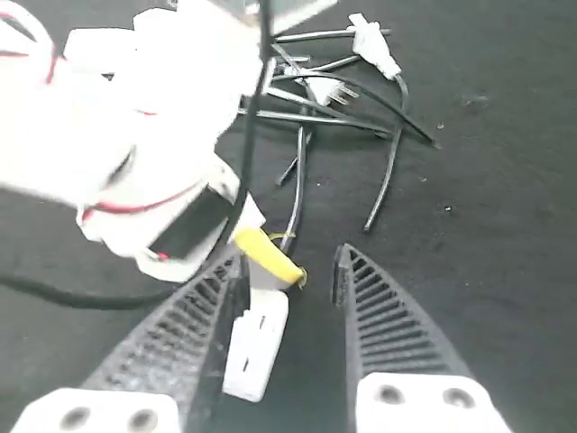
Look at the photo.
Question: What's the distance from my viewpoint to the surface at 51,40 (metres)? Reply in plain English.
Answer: From where the picture was taken, the surface at 51,40 is about 0.324 metres away.

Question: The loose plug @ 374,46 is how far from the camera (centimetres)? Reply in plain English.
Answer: From the viewpoint of this photo, the loose plug @ 374,46 is 28.7 centimetres away.

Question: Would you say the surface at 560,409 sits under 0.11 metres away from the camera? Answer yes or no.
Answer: no

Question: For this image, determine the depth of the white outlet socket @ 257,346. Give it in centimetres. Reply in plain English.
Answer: In camera coordinates, the white outlet socket @ 257,346 has a depth of 19.9 centimetres.

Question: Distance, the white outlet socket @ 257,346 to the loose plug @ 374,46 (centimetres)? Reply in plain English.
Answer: The straight-line distance between the white outlet socket @ 257,346 and the loose plug @ 374,46 is 21.5 centimetres.

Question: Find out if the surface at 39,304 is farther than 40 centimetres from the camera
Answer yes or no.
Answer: no

